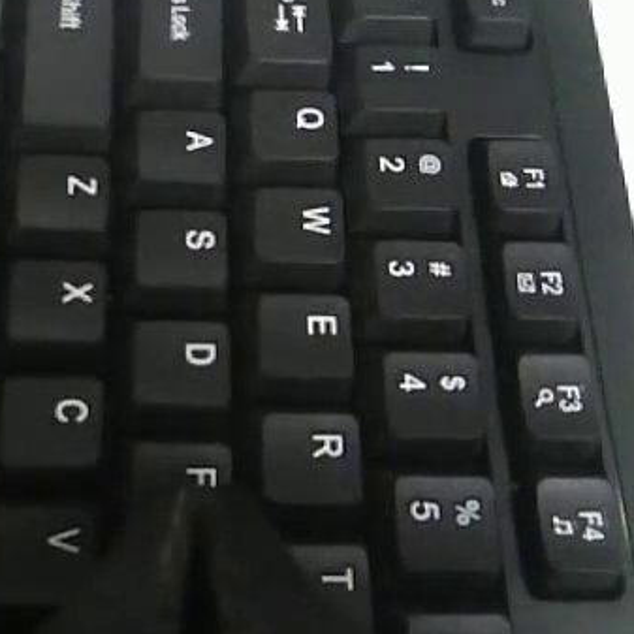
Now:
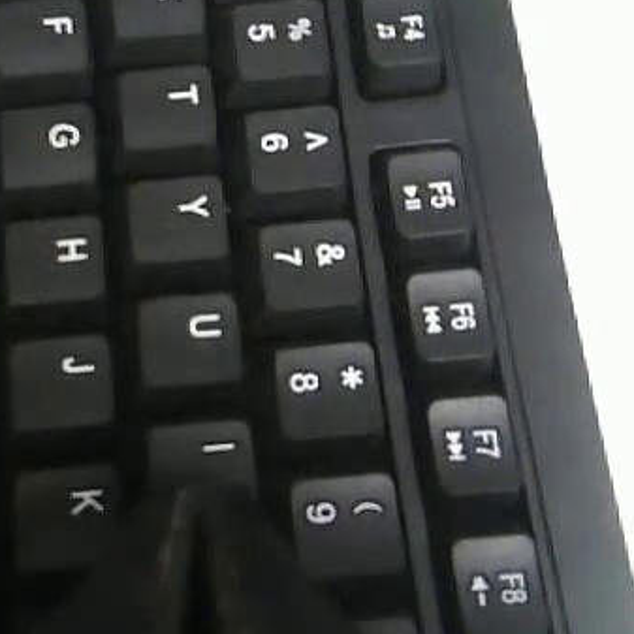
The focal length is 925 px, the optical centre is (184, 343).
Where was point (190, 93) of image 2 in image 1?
[344, 577]
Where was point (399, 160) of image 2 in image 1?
out of view
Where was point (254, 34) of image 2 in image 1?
[416, 512]
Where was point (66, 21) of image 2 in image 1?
[210, 472]
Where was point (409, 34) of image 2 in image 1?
[584, 533]
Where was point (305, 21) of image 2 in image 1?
[471, 502]
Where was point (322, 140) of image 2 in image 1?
out of view
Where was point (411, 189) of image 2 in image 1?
out of view
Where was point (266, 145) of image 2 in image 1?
out of view
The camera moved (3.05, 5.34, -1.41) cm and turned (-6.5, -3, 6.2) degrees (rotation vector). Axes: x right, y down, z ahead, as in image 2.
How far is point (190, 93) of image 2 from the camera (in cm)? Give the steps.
Same point in image 1: (344, 577)
Lens distortion: small
Without the rotation = (344, 577) rotated by (6.5, 3, -6.2) degrees = (409, 449)
Disparity in y = 449 − 93 = 356 px
Pixels from centre = 449 − 343 = 106 px
Depth = (focal length × move down − pixels from centre × move ahead) ÷ disparity = (925 × 5.34 − 106 × (-1.41)) ÷ 356 = (4939.5 − (-149.46)) ÷ 356 = 5088.96 ÷ 356 = 14.3 cm
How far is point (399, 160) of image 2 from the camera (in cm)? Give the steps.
Same point in image 1: out of view, so can't triangulate
Depth by eye ≈ 13.9 cm
